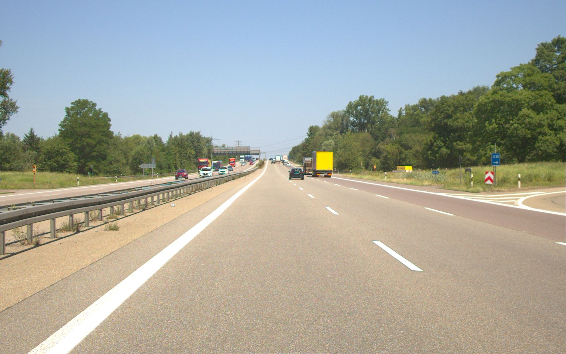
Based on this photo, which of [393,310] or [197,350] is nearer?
[197,350]

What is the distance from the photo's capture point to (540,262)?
658 inches

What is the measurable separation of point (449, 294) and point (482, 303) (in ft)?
2.84

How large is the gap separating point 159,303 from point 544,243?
38.4 feet

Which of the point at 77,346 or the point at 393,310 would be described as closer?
the point at 77,346

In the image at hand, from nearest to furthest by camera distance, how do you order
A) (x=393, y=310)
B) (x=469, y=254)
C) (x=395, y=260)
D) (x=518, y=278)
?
(x=393, y=310), (x=518, y=278), (x=395, y=260), (x=469, y=254)

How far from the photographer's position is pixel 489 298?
39.5 ft

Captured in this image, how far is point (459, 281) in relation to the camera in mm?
13832

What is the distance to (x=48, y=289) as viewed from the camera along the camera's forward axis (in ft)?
41.2

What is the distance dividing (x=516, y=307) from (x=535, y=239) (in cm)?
1122

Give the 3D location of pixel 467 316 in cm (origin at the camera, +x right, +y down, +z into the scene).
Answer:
(196, 149, 1059)

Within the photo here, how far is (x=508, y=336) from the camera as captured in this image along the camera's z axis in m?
9.29

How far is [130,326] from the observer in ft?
32.2

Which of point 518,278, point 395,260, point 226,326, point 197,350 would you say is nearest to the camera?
point 197,350

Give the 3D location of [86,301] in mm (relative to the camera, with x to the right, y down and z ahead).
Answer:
(-2195, 1441, 11420)

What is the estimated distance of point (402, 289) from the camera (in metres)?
12.8

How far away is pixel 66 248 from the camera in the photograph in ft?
61.9

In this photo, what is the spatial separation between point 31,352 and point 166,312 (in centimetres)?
250

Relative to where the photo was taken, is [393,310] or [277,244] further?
[277,244]

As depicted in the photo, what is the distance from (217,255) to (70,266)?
9.96 ft

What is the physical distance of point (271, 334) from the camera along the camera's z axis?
931 centimetres

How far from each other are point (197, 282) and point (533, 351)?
5.81 meters

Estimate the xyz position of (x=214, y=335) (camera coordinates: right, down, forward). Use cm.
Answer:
(-61, 146, 918)
